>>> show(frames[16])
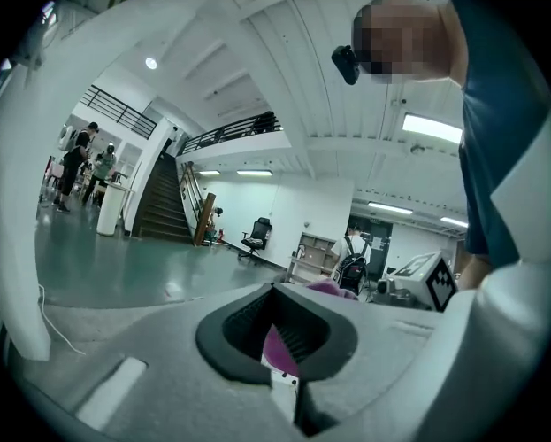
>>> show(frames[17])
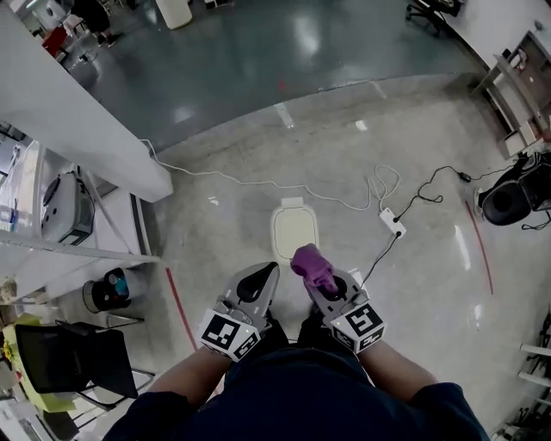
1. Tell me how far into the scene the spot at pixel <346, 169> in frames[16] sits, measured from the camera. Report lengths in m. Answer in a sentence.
Relative to the camera, the spot at pixel <346, 169> in frames[16] sits at a depth of 2.59 metres.
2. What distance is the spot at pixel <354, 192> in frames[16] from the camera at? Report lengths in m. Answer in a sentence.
Seen from the camera, the spot at pixel <354, 192> in frames[16] lies at a depth of 3.45 metres.
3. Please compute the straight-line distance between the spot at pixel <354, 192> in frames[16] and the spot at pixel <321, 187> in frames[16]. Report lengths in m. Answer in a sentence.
From the spot at pixel <354, 192> in frames[16] to the spot at pixel <321, 187> in frames[16] it is 1.17 metres.
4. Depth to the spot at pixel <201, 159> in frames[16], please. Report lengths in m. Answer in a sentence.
The z-distance from the camera to the spot at pixel <201, 159> in frames[16] is 3.64 metres.
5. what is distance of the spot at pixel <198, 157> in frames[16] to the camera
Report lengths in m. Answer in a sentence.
The distance from the camera to the spot at pixel <198, 157> in frames[16] is 3.74 metres.
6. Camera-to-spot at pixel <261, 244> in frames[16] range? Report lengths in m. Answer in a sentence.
Judging by eye, the spot at pixel <261, 244> in frames[16] is 3.19 metres from the camera.
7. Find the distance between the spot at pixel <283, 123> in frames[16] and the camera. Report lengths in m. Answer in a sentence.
The depth of the spot at pixel <283, 123> in frames[16] is 1.69 metres.
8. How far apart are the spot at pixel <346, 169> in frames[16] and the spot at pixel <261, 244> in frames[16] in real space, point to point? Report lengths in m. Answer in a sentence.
The Euclidean distance from the spot at pixel <346, 169> in frames[16] to the spot at pixel <261, 244> in frames[16] measures 2.61 metres.
